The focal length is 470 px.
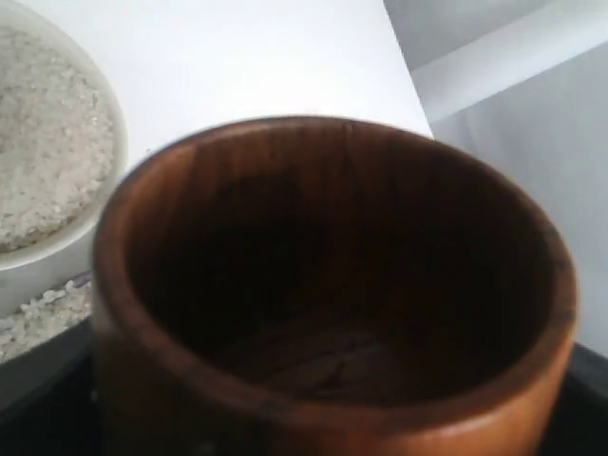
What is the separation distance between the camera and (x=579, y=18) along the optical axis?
0.46 m

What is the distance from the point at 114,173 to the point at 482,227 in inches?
7.47

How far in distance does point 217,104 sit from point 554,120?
421 mm

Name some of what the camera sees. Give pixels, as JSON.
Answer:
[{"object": "wooden cup", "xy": [332, 285]}]

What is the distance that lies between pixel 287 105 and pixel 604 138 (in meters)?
0.37

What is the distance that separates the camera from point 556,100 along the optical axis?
555 mm

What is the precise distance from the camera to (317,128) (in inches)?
3.93

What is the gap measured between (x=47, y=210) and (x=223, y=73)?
18.4cm

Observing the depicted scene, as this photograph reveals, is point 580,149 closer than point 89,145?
No

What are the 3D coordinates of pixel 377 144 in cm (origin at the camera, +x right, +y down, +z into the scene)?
(1.6, -1.4, 10.1)

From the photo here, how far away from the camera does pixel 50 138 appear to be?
0.734 ft

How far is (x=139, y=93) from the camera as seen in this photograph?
0.998 ft

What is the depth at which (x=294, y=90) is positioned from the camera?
0.41 m

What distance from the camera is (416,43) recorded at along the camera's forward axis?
61.1cm

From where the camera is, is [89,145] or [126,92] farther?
[126,92]

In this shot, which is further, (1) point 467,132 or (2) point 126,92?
(1) point 467,132

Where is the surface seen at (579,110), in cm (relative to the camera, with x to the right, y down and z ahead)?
(31.4, -11.2, 53.9)

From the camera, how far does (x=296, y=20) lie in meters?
0.43
